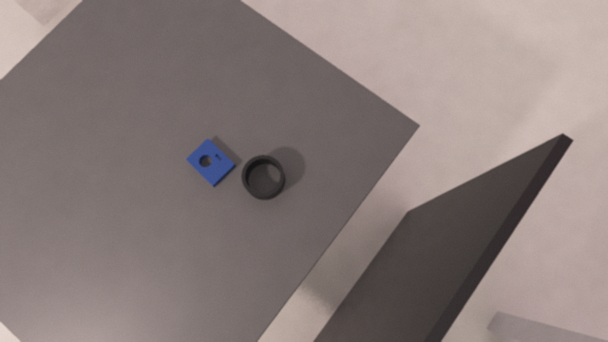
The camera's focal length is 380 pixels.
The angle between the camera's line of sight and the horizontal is 77°.
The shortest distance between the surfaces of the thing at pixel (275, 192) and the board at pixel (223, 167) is 1.1 inches.
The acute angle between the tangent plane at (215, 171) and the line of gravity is 90°.
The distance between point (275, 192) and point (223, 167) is 5.4 inches.
